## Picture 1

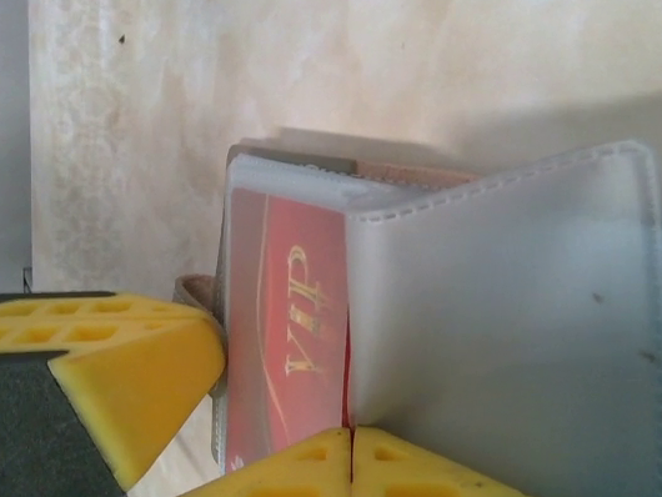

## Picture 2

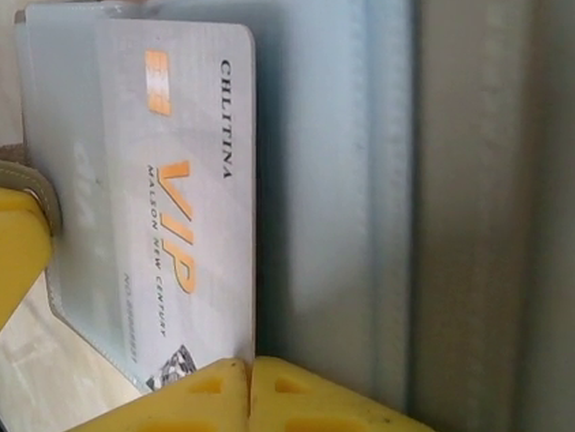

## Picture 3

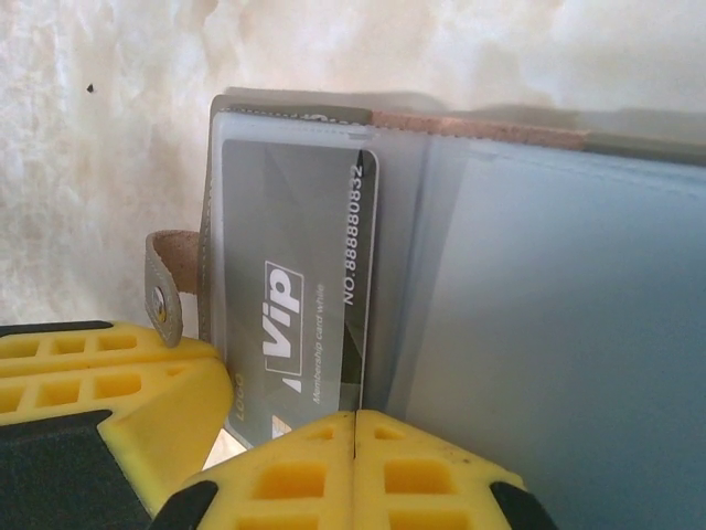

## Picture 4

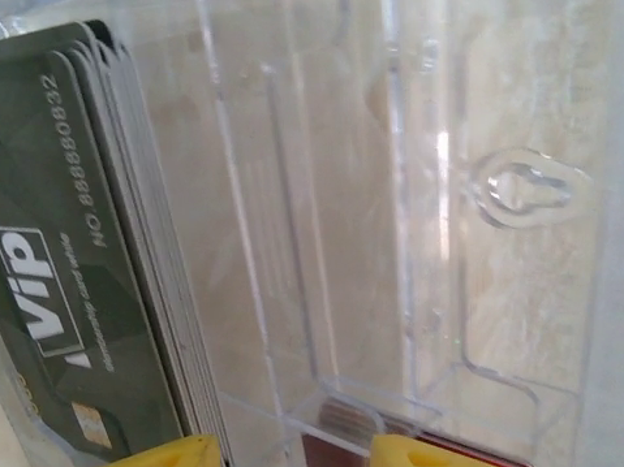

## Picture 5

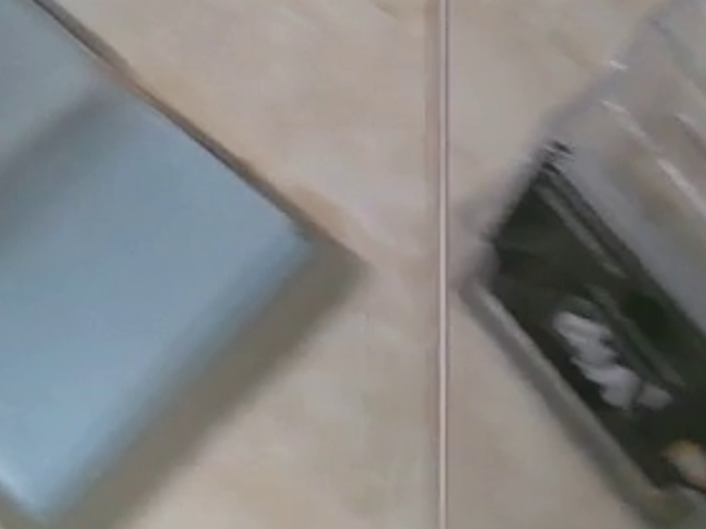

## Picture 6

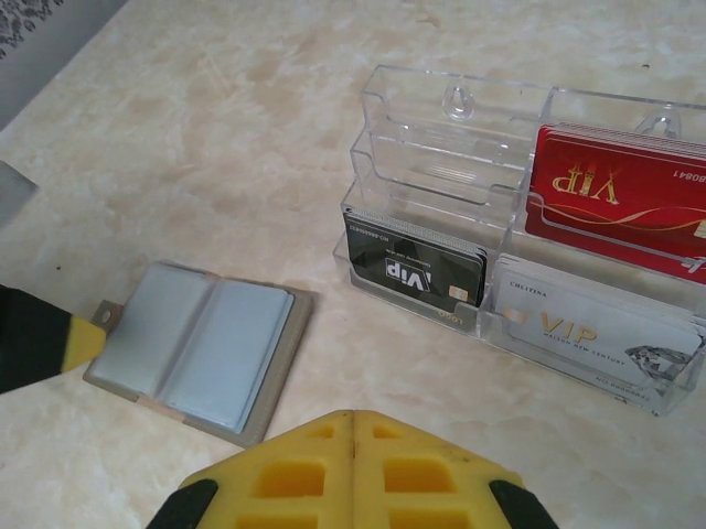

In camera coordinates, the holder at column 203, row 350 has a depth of 29.5 cm.
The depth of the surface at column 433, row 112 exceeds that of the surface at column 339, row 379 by 9.2 cm.
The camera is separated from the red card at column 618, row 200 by 19.3 cm.
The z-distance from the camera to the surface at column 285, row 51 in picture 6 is 46.6 cm.
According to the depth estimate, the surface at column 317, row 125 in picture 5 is 28.7 cm from the camera.
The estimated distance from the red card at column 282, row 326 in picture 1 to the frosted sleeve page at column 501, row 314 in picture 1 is 6.0 cm.
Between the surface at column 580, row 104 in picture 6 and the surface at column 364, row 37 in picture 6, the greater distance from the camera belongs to the surface at column 364, row 37 in picture 6.
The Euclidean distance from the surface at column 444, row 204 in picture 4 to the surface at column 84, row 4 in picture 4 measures 17.7 cm.
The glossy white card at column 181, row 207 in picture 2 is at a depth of 9.9 cm.
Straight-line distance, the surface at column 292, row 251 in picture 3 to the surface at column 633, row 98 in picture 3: 7.0 cm.
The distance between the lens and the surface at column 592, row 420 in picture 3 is 6.6 cm.
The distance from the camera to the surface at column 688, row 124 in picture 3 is 6.0 cm.
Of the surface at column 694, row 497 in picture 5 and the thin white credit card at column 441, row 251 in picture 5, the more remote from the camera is the thin white credit card at column 441, row 251 in picture 5.
